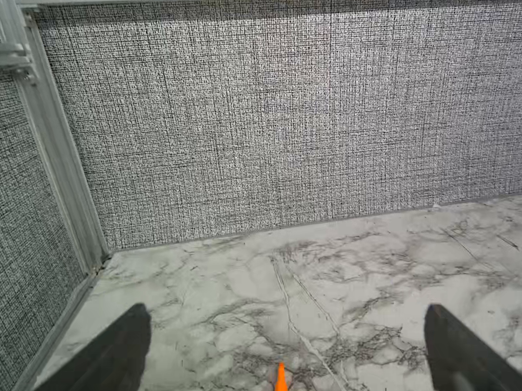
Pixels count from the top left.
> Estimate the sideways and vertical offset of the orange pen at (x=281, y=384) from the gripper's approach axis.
0.3 cm to the left and 29.7 cm down
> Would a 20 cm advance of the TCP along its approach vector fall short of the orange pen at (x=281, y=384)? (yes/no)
no
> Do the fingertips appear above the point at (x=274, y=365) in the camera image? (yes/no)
yes
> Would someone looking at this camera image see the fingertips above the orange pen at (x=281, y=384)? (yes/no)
yes
